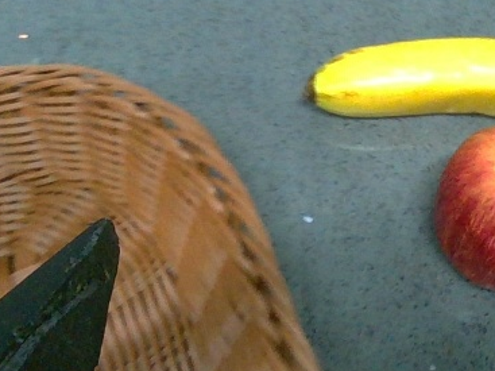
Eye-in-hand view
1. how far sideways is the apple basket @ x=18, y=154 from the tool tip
Left 14.2cm
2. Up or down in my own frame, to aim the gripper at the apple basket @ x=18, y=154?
Down
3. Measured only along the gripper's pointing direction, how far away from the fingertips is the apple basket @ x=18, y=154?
14.4cm
